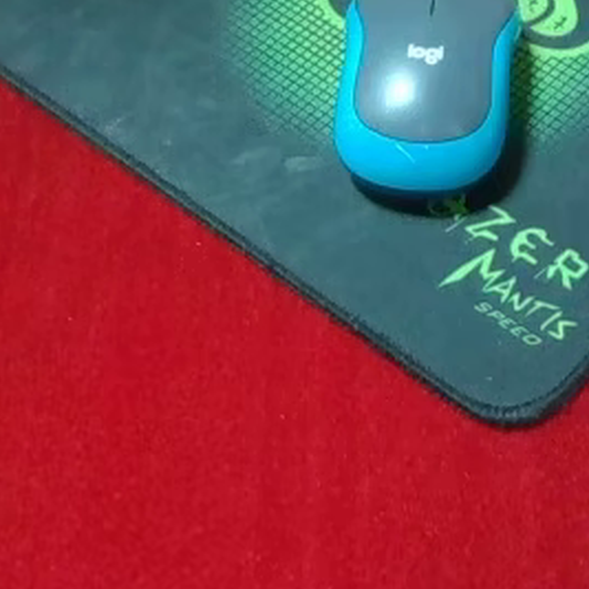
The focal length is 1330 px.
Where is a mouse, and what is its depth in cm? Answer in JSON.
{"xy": [429, 51], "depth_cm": 42.0}
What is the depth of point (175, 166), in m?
0.451
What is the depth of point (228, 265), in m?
0.431
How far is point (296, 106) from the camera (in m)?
0.462
